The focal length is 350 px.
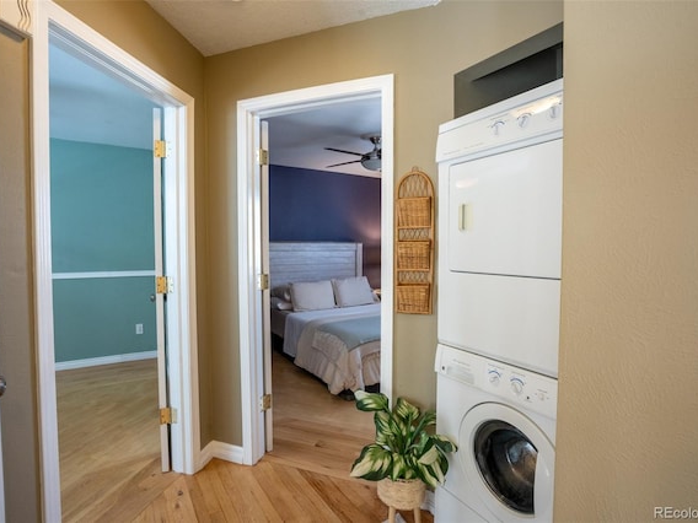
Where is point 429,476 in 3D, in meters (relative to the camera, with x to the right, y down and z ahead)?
(0.32, 0.86, 1.40)

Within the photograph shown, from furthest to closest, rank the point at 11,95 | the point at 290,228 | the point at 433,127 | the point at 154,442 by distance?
the point at 290,228 → the point at 154,442 → the point at 433,127 → the point at 11,95

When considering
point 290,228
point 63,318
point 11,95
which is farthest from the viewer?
point 290,228

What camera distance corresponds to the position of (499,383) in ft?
4.10

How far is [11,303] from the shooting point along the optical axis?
1073mm

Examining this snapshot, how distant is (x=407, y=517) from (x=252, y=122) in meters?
2.27

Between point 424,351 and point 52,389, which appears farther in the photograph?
point 424,351

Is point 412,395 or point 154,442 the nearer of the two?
point 412,395

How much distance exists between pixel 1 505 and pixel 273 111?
195cm

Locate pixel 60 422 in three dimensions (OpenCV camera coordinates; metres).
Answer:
(-2.15, 1.21, 2.55)

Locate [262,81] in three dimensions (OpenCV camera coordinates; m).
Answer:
(-0.50, -1.03, 1.97)

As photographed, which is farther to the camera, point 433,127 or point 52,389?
point 433,127

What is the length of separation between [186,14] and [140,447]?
2.57 meters

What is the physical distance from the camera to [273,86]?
1.95 m

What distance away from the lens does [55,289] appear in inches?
141

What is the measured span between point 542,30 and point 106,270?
4.46m

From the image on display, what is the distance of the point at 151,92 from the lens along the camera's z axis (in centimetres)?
170

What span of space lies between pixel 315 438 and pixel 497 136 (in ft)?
7.23

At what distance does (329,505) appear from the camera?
179cm

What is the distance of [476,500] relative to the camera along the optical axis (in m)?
1.35

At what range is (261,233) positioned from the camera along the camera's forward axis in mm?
2127

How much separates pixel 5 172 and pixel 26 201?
106mm

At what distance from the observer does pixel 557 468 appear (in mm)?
672
